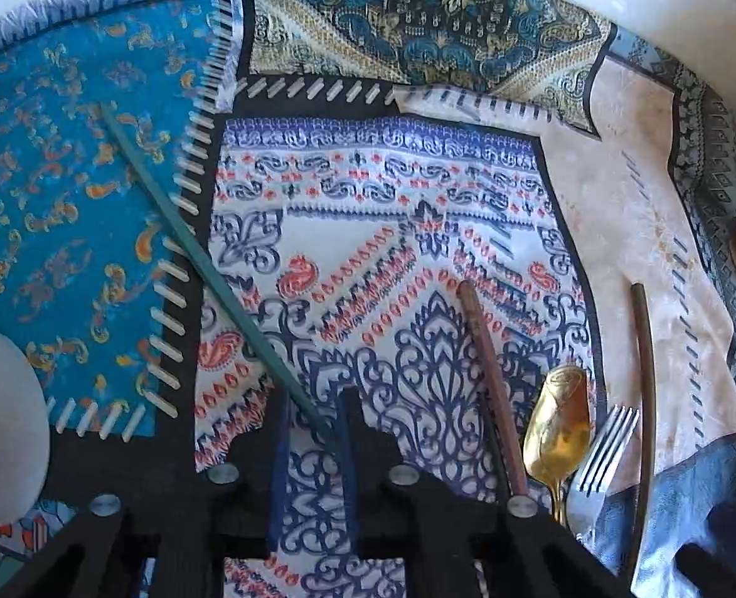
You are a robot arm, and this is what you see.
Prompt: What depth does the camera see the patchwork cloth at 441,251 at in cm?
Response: 15.4 cm.

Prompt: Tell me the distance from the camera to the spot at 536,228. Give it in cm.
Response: 17.2 cm.

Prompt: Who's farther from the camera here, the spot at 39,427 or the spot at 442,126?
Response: The spot at 442,126.

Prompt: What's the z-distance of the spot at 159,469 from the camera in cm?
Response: 10.6 cm.

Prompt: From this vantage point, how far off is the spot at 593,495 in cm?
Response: 13.3 cm.

